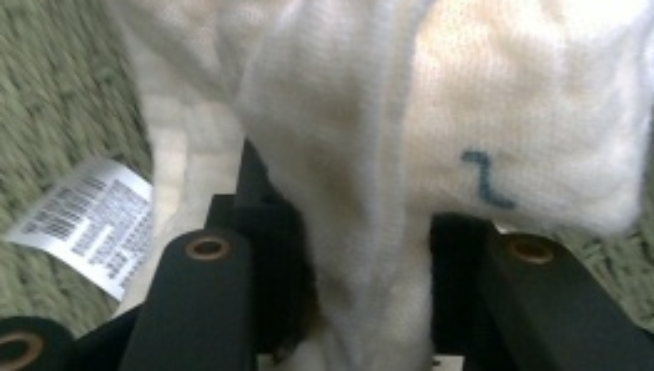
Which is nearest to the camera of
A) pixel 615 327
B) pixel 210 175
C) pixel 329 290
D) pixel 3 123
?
pixel 615 327

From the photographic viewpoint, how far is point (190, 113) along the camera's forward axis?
11.5 cm

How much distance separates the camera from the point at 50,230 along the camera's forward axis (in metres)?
0.139

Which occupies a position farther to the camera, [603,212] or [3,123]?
[3,123]

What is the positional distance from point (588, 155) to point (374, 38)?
3.4cm

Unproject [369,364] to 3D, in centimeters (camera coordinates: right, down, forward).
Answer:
(0.7, 2.9, 8.7)

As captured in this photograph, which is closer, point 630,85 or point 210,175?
point 630,85

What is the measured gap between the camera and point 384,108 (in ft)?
0.232

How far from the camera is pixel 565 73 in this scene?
72 millimetres

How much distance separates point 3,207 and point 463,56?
12.5 centimetres

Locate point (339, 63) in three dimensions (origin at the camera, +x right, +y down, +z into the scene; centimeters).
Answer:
(0.2, -1.6, 6.9)

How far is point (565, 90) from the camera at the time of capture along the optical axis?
0.073 metres

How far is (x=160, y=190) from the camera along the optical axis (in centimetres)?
12.2

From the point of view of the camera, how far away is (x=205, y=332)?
0.061 meters

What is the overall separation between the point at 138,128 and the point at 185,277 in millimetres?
82

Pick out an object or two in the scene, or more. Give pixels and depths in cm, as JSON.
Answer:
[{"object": "small white barcode label", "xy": [85, 222], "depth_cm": 14.0}]

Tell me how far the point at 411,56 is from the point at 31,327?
57 millimetres

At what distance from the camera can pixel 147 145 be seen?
0.141 metres
